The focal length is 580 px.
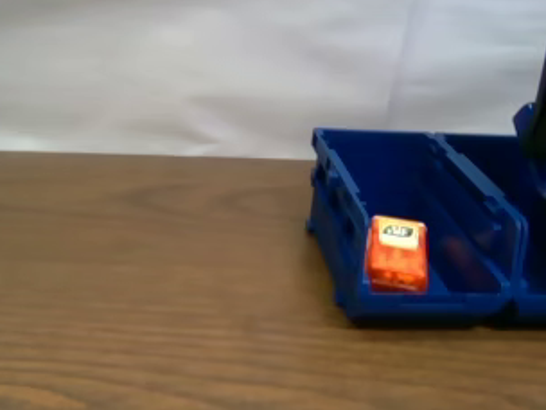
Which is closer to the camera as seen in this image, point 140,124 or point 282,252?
point 282,252

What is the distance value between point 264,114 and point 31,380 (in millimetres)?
373

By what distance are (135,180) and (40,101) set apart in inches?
5.18

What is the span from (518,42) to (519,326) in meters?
0.308

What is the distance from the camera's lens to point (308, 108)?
2.000 feet

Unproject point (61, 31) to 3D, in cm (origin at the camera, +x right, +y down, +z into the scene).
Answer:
(-20.2, -16.6, 54.7)

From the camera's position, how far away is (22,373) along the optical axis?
1.049 ft

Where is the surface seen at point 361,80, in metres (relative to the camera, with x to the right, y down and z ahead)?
(0.084, -0.121, 0.602)

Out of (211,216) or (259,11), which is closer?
(211,216)

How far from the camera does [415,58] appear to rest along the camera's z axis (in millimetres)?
599

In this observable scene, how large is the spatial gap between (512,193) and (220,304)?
288 millimetres

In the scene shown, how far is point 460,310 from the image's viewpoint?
386 mm

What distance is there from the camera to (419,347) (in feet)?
1.271

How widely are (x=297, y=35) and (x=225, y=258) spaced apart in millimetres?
241

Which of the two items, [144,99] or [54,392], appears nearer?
[54,392]

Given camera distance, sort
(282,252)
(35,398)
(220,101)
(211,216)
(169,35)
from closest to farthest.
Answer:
(35,398) → (282,252) → (211,216) → (169,35) → (220,101)

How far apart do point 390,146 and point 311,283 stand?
0.454 ft

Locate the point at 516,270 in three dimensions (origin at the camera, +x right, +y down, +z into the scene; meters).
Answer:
(0.149, 0.042, 0.382)

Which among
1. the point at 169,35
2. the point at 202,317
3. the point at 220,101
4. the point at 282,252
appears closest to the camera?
the point at 202,317

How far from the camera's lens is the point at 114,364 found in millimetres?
336

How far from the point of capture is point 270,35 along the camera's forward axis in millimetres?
571

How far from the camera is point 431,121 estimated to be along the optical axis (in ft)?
2.079

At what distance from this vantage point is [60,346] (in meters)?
0.344
